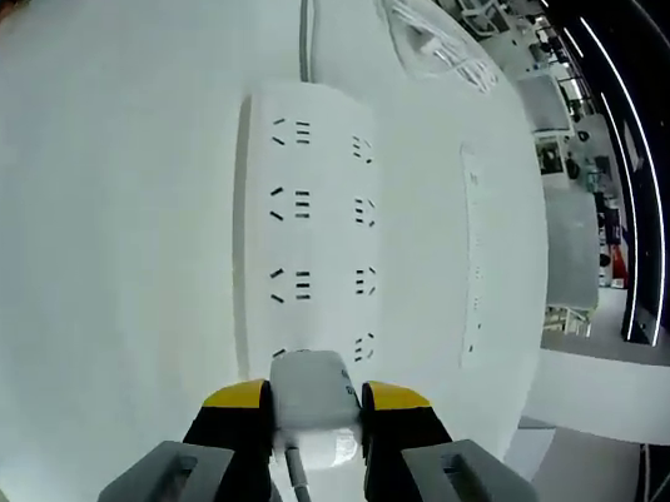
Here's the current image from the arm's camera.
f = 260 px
Please compute the straight-line distance between the white charger at (314, 402) and the white desk at (93, 283).
13.5 cm
Tell me how far it is between the white power strip at (306, 239) and the slot strip at (474, 259).
25.5 cm
In this picture, how far from the camera is the white charger at (314, 402)?
8.6 cm
Please report the distance between the lens and the white power strip at (306, 239).
14.2 cm
If I'm looking through this camera, how far away is the spot at (288, 303)?
13.7 cm
How far does the white desk at (93, 283) lie from the point of view of this shot?
10.1 cm
Which is the more distant of the spot at (109, 302) and the spot at (402, 71)?
The spot at (402, 71)
What is the distance between the spot at (109, 302) and the spot at (142, 244), measured point to point?
3.9 cm
